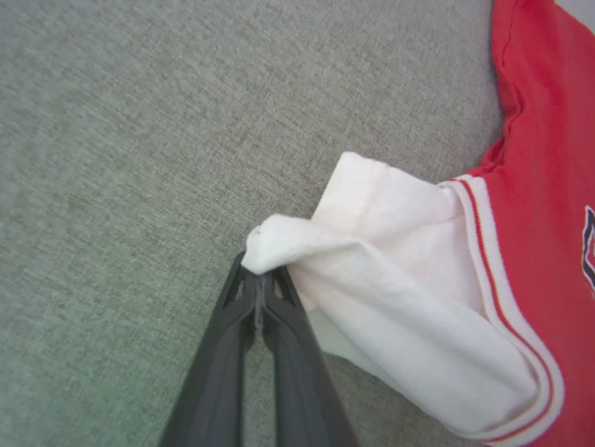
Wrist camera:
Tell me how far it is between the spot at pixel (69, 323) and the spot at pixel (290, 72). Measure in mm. 115 mm.
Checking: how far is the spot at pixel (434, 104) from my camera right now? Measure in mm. 145 mm.
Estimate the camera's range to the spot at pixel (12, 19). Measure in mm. 84 mm.
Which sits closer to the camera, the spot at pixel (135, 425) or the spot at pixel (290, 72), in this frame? The spot at pixel (135, 425).
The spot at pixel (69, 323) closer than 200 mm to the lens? Yes.
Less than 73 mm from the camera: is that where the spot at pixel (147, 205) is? No.
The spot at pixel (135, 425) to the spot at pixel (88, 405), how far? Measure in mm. 16 mm.
